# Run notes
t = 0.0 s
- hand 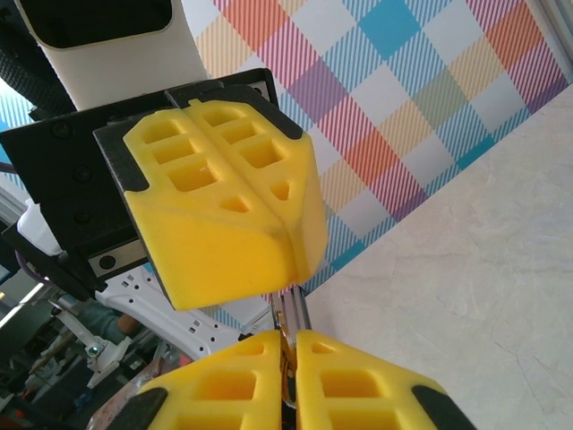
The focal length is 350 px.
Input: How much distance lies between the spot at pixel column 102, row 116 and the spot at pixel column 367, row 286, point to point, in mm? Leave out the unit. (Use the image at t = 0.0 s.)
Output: 578
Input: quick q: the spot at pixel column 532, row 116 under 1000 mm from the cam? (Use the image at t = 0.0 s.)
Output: Yes.
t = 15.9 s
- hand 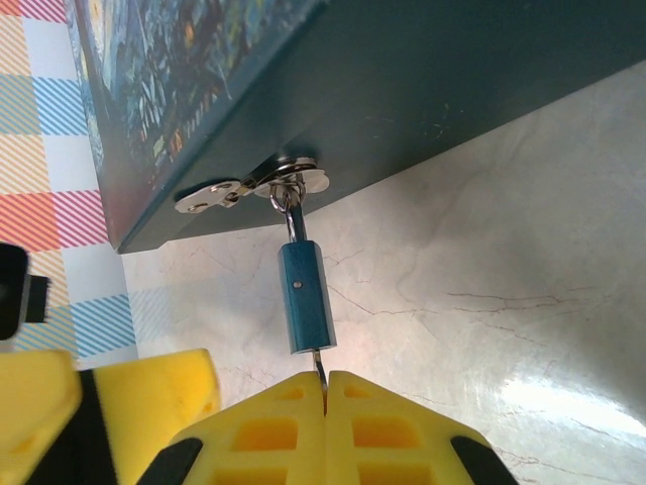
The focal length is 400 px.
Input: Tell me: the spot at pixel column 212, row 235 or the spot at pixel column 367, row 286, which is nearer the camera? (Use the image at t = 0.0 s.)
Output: spot at pixel column 212, row 235
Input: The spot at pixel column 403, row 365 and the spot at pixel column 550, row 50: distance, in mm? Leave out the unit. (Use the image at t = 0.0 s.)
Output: 673
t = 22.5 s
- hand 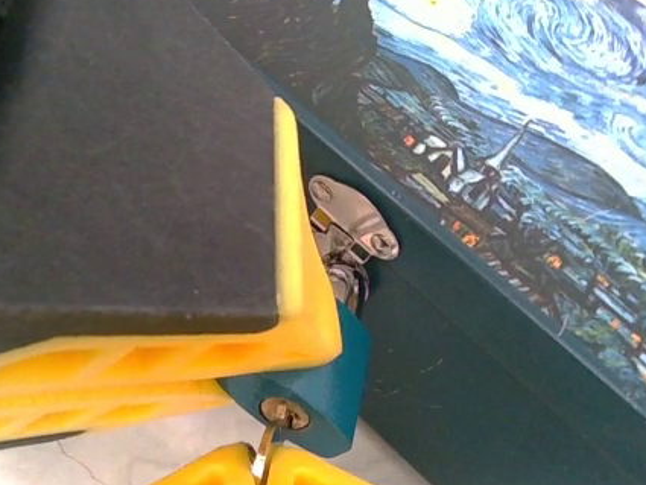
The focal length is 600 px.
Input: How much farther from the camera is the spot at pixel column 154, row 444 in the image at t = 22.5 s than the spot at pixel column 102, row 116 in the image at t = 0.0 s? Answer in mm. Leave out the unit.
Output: 37
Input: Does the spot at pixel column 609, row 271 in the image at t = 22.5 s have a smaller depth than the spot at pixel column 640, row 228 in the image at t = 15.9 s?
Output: No.
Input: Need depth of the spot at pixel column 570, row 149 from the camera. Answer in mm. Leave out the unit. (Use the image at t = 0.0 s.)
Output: 522
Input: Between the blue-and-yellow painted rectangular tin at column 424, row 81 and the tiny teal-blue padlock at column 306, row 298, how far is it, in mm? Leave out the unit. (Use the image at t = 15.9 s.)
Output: 49
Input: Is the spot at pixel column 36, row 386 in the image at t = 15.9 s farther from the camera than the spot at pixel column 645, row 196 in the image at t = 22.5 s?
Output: No.
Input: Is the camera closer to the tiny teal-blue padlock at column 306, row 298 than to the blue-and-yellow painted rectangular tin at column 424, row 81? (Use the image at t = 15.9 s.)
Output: No.
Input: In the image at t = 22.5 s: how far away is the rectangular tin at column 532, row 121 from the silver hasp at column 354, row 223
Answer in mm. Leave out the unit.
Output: 51
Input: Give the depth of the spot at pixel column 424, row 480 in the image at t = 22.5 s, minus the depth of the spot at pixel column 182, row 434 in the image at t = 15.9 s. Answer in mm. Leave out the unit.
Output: 106
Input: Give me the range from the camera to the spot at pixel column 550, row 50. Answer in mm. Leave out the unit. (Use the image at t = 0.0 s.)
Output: 681
